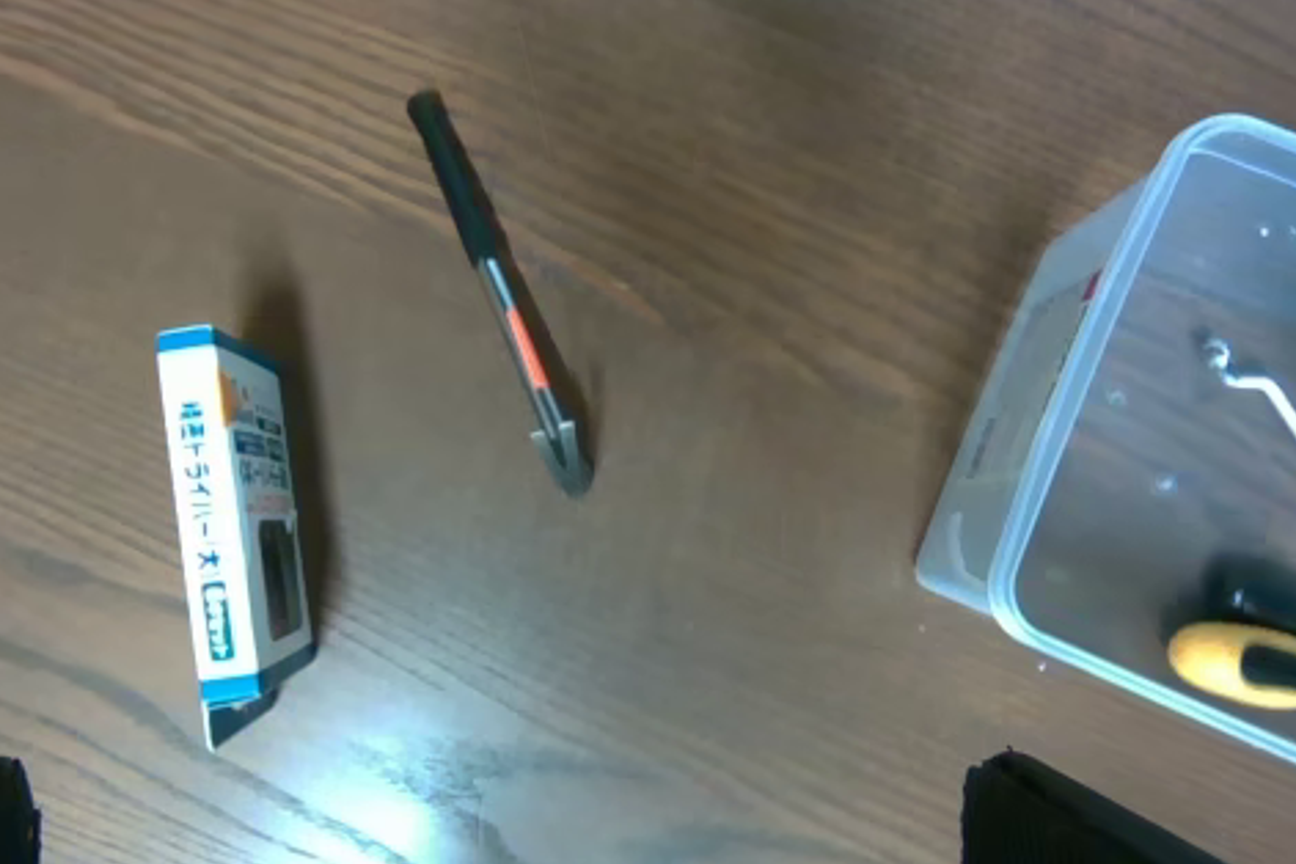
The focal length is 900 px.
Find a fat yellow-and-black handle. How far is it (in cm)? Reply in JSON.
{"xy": [1253, 664], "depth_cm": 34.6}
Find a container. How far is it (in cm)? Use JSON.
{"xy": [1132, 480], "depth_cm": 37.7}
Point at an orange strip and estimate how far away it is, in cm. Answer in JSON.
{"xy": [513, 317], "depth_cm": 37.6}
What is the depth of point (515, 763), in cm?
38.3
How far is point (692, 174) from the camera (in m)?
0.390
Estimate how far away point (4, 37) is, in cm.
40.1
